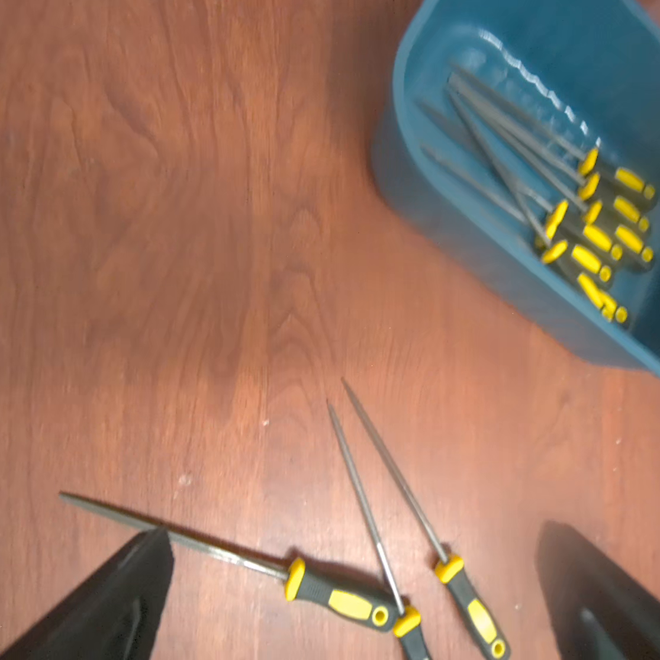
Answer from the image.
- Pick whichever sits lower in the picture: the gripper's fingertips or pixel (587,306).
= the gripper's fingertips
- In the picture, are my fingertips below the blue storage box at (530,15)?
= yes
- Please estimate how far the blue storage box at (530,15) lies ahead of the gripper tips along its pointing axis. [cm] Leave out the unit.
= 23.6
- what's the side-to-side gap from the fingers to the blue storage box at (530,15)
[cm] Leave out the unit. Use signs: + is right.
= 10.6
